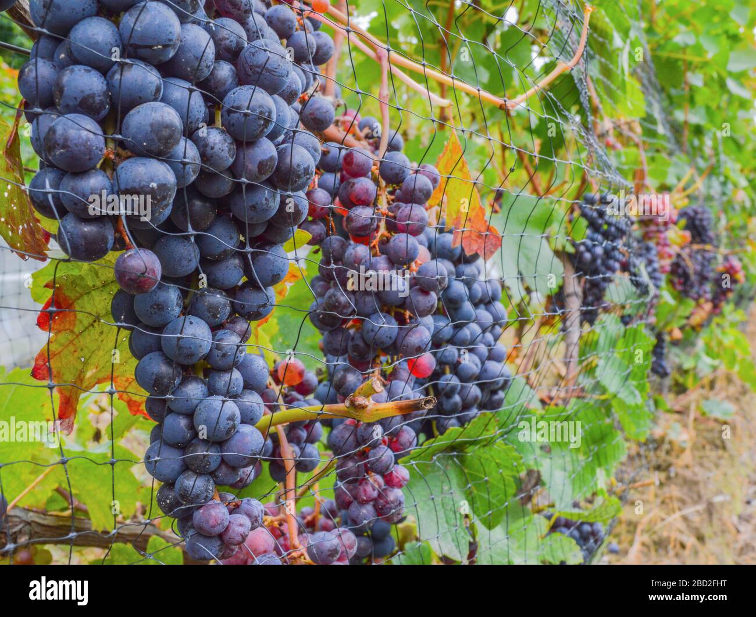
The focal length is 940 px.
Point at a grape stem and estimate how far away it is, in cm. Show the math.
Location: (345, 412)
Edge pixels: (255, 425), (435, 402)
Apparent span = √((435 − 255)² + (425 − 402)²) = 181 px
True span ≈ 6.6 cm
Depth = focal length × true span / apparent span = 940 × 6.6 / 181 = 34.3 cm
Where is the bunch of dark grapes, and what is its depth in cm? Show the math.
Location: (466, 338)
Edge pixels: (450, 233), (469, 421)
Apparent span = √((469 − 450)² + (421 − 233)²) = 189 px
True span ≈ 8.9 cm
Depth = focal length × true span / apparent span = 940 × 8.9 / 189 = 44.3 cm
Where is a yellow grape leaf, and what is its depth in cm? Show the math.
Location: (463, 203)
Edge pixels: (446, 142), (487, 258)
Apparent span = √((487 − 446)² + (258 − 142)²) = 123 px
True span ≈ 5.8 cm
Depth = focal length × true span / apparent span = 940 × 5.8 / 123 = 44.3 cm
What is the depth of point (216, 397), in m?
0.320
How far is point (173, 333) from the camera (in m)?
0.315
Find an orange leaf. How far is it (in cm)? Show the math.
Location: (82, 337)
Edge pixels: (67, 263), (72, 427)
Apparent span = √((72 − 67)² + (427 − 263)²) = 164 px
True span ≈ 6.2 cm
Depth = focal length × true span / apparent span = 940 × 6.2 / 164 = 35.5 cm
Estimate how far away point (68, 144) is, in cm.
28.0
